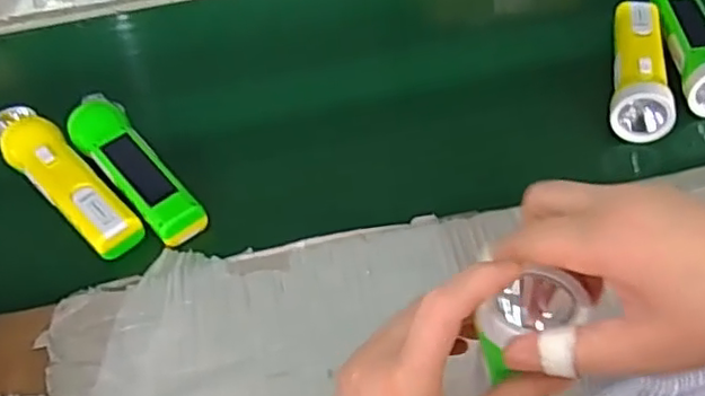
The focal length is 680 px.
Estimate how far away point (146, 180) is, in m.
0.566
